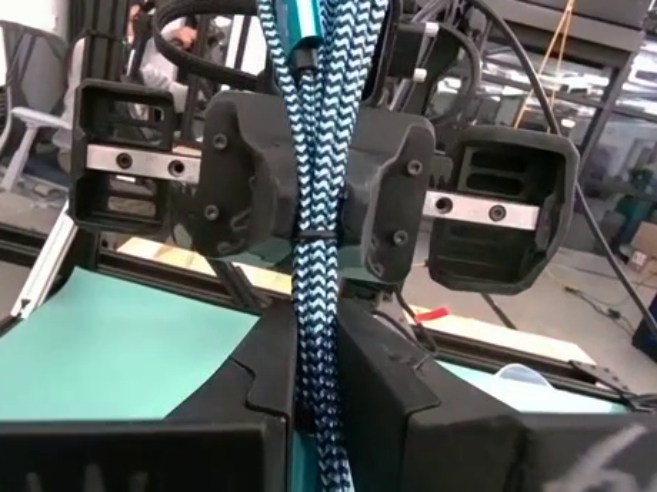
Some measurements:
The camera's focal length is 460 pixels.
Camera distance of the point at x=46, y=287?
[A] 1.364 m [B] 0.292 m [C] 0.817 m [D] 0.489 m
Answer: D
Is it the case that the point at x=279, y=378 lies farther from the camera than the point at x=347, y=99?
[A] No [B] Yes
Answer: A
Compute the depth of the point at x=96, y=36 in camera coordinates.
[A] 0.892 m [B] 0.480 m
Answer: B
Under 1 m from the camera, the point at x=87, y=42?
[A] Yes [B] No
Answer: A
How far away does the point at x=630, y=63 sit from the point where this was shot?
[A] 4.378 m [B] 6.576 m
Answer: A
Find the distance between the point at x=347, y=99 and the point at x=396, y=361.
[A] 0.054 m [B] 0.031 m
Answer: A
